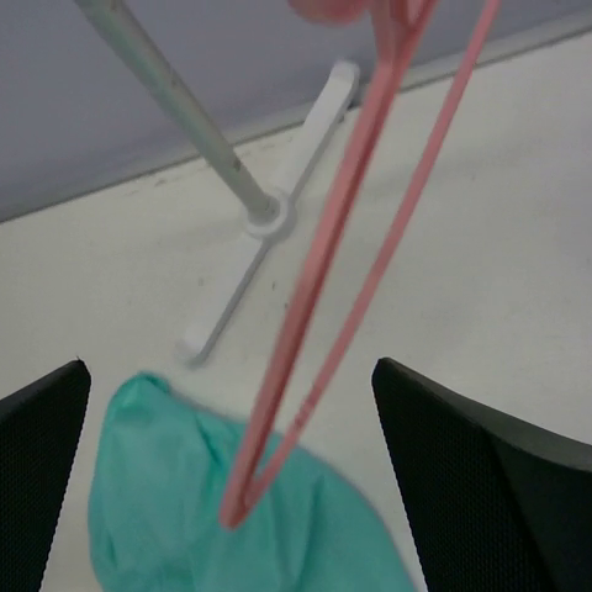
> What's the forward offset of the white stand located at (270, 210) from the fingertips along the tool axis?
Estimated 32.4cm.
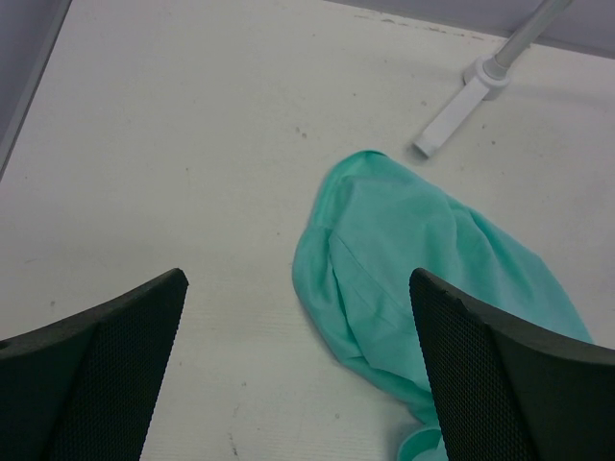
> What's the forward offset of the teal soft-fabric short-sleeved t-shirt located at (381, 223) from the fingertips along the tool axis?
Estimated 19.8cm.
